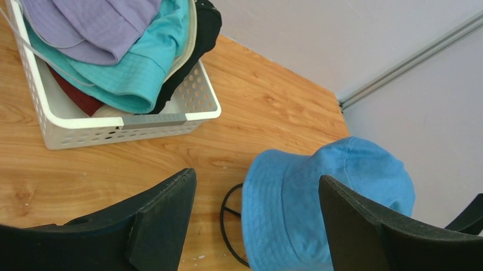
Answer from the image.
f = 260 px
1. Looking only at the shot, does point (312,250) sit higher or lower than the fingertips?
lower
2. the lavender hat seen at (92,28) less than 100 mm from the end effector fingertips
no
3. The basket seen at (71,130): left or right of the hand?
left
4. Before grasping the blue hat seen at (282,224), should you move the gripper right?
yes
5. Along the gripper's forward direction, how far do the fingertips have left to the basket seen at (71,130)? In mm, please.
82 mm
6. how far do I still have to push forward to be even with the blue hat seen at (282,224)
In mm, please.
35 mm
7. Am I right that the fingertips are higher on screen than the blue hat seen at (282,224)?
yes
